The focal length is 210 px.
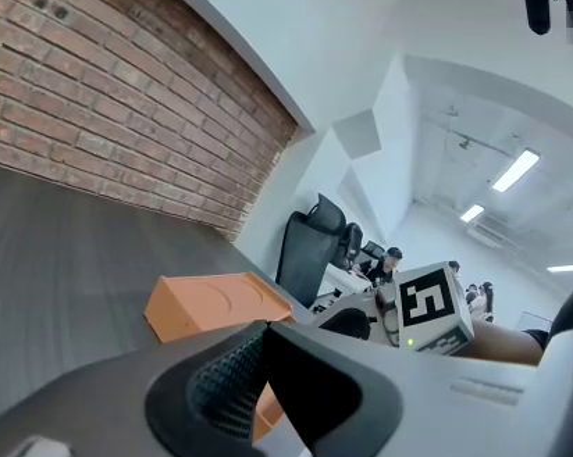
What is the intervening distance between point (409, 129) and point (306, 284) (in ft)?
7.442

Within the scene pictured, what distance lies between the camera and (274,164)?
1.072 m

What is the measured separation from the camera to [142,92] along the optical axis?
1.574 ft

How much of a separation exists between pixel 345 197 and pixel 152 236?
1.809 meters

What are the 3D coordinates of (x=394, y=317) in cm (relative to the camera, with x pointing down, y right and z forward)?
(9.6, 11.8, 20.9)

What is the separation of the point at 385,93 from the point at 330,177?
53.6cm

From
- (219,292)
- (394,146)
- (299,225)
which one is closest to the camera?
(219,292)

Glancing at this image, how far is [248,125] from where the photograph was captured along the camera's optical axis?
83.5 centimetres

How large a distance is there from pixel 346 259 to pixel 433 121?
2.255 meters

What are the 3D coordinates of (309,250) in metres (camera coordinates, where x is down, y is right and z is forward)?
(0.114, 0.118, 1.079)

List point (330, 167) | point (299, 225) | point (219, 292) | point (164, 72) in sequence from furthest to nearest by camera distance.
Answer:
point (330, 167)
point (299, 225)
point (164, 72)
point (219, 292)

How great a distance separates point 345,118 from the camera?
93.2 cm

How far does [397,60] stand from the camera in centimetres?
88.0

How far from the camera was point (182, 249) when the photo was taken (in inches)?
22.32

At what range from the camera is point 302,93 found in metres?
0.798

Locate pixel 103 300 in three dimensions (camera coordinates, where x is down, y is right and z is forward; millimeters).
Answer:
(112, -271, 240)

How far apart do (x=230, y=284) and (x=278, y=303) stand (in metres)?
0.113

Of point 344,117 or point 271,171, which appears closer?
point 344,117

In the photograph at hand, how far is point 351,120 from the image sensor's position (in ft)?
3.104

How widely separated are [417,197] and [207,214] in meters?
4.955

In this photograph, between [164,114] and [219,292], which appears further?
[164,114]

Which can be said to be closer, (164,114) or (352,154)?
(164,114)

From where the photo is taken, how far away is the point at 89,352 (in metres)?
0.162
